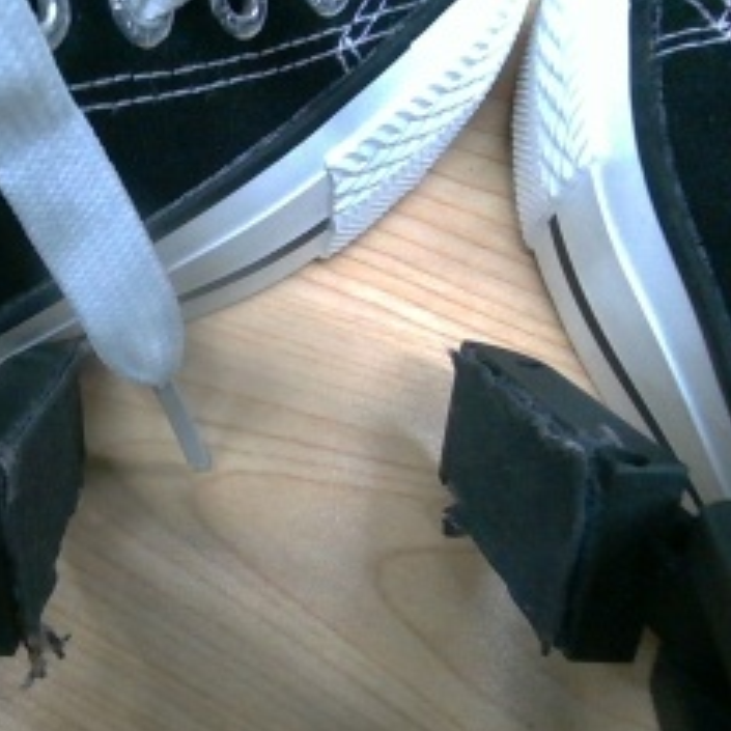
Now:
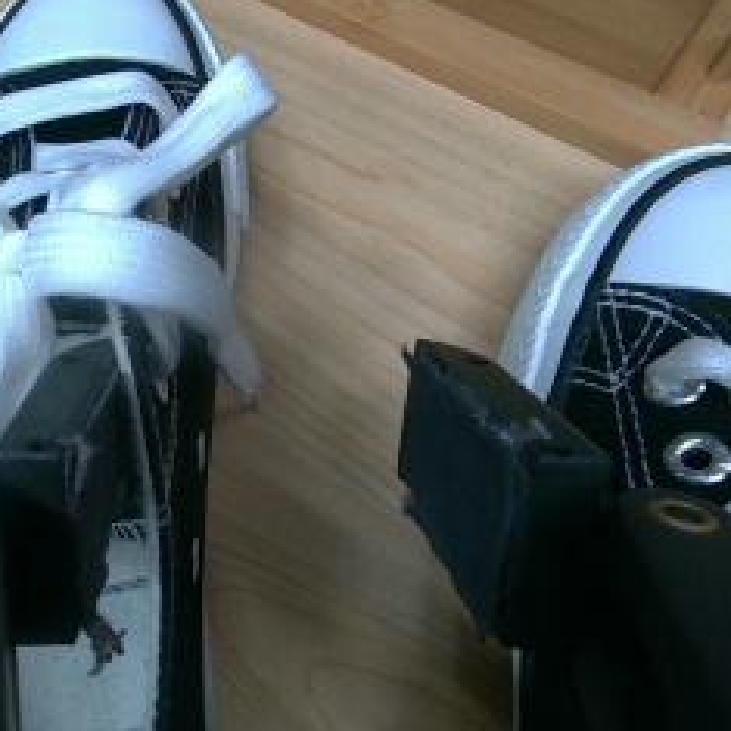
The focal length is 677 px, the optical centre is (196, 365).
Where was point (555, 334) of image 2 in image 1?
[607, 23]
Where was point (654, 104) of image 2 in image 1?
out of view
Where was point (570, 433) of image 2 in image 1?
on the gripper
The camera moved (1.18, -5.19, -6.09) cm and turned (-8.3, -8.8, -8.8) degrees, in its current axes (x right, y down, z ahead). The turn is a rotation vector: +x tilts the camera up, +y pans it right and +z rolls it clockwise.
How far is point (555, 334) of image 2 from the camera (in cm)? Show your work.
Same point in image 1: (607, 23)
Lens distortion: small
Without the rotation = (607, 23) rotated by (8.3, 8.8, 8.8) degrees = (884, -73)
Shift in y = -73 − 334 = -407 px
Pixels from centre = -73 − 365 = -438 px
Depth = (focal length × move down − pixels from centre × move ahead) ÷ shift = (677 × (-5.19) − (-438) × (-6.09)) ÷ (-407) = (-3513.63 − 2667.42) ÷ (-407) = -6181.05 ÷ (-407) = 15.2 cm
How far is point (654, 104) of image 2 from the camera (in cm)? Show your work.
Same point in image 1: out of view, so can't triangulate
Estimated depth ≈ 20.9 cm
